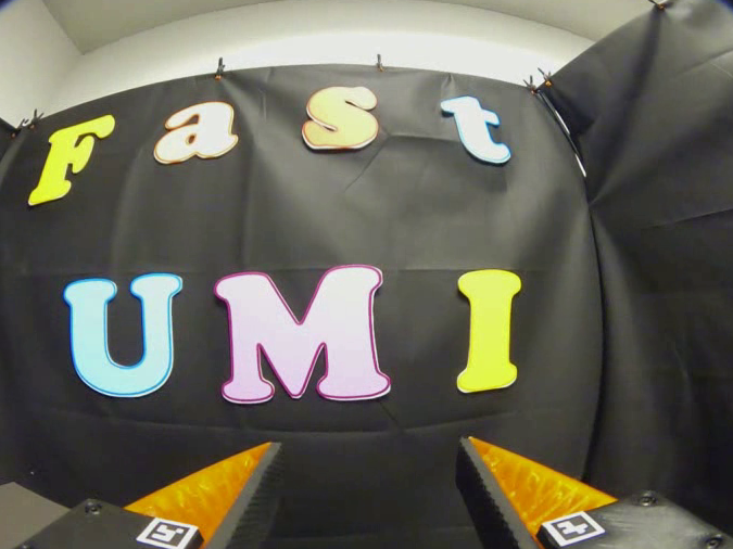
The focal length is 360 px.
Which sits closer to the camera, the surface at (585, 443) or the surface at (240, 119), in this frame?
surface at (585, 443)
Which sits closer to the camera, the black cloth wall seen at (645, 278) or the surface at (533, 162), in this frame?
black cloth wall seen at (645, 278)
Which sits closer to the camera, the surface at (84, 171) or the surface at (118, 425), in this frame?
surface at (118, 425)
